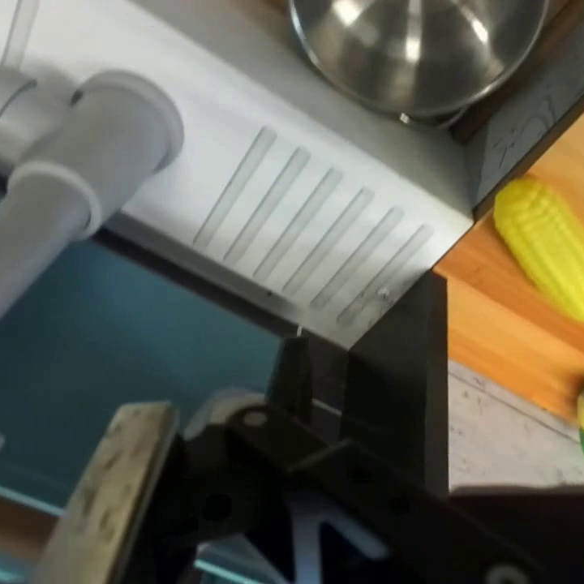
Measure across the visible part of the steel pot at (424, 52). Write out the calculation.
True size ≈ 10.3 cm
Opposite edges: (309, 62), (522, 62)
Size in the image = 522 - 309 = 213 px
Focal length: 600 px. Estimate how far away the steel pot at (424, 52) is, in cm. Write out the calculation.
Depth = focal length × true size / size in the image = 600 × 10.3 / 213 = 29.0 cm
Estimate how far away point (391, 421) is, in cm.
27.3
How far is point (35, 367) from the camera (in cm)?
20.5
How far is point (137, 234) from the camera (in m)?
0.309
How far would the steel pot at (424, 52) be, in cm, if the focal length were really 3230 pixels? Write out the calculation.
Depth = focal length × true size / size in the image = 3230 × 10.3 / 213 = 156.2 cm
